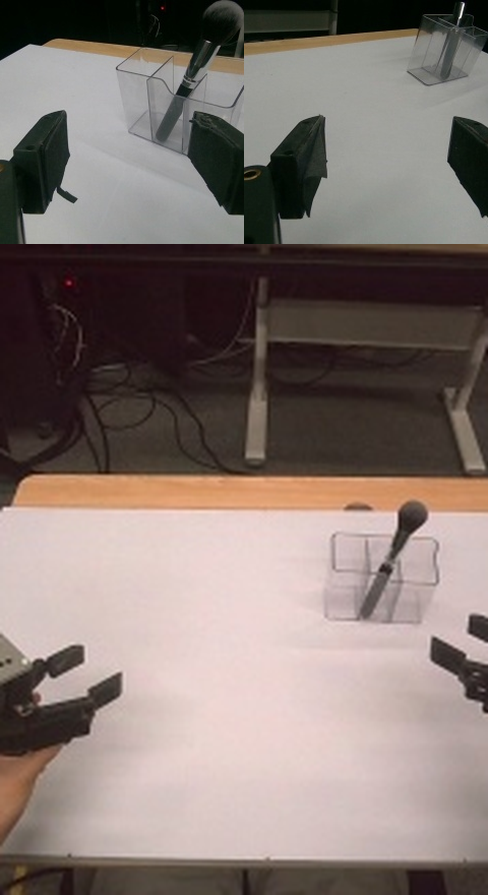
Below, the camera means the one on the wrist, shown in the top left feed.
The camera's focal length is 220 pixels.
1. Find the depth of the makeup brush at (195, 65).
9.2 inches
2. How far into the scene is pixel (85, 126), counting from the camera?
13.3 inches
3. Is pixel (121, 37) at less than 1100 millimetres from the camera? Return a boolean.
false
